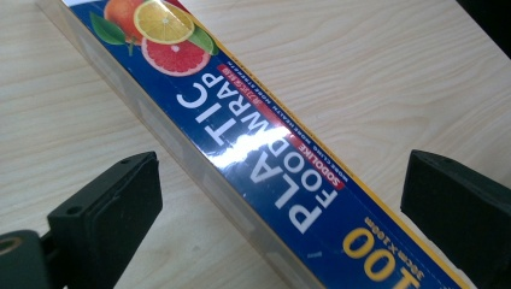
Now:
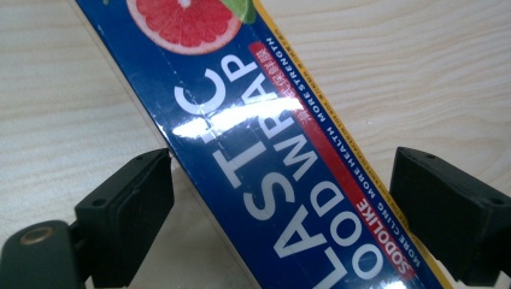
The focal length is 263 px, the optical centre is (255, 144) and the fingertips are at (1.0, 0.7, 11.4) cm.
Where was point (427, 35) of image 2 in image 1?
[351, 52]
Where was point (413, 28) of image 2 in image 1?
[340, 48]
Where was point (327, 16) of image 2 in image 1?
[274, 49]
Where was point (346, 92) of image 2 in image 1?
[297, 98]
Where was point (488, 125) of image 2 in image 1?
[413, 107]
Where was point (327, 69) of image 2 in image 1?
[280, 84]
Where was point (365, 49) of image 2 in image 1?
[306, 68]
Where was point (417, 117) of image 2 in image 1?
[355, 108]
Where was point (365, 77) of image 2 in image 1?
[310, 86]
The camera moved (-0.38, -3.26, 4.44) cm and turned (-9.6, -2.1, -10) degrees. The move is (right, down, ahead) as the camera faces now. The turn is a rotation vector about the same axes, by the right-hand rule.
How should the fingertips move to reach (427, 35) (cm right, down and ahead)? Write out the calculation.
In image 1: (351, 52)
Lens distortion: small
Corrected for the turn = (351, 52) rotated by (9.6, 2.1, 10) degrees = (389, 19)
Parallax in x = 389 − 427 = -38 px
Pixels from centre = 389 − 255 = 134 px
Depth = (focal length × move right − pixels from centre × move ahead) / parallax = (263 × (-0.38) − 134 × 4.44) / (-38) = (-99.94 − 594.96) / (-38) = -694.9 / (-38) = 18.3 cm
Right of the camera ≈ 12.1 cm
Down from the camera ≈ -7.7 cm
Offset = (right, down, depth) − fingertips = (12.1, -7.7, 18.3) − (1.0, 0.7, 11.4) = (11.1, -8.4, 6.9) cm
If I closed now, would that point be between the fingertips? no
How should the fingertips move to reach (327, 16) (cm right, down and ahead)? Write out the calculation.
In image 1: (274, 49)
Lens distortion: small
Corrected for the turn = (274, 49) rotated by (9.6, 2.1, 10) degrees = (307, 1)
Parallax in x = 307 − 327 = -20 px
Pixels from centre = 307 − 255 = 52 px
Depth = (focal length × move right − pixels from centre × move ahead) / parallax = (263 × (-0.38) − 52 × 4.44) / (-20) = (-99.94 − 230.88) / (-20) = -330.82 / (-20) = 16.5 cm
Right of the camera = (x − centre x) × depth / focal length = (327 − 255) × 16.5 / 263 = 4.5 cm
Down from the camera = (y − centre y) × depth / focal length = (16 − 144) × 16.5 / 263 = -8.0 cm
Offset = (right, down, depth) − fingertips = (4.5, -8.0, 16.5) − (1.0, 0.7, 11.4) = (3.5, -8.7, 5.1) cm
If I closed now, would that point be between the fingertips? no
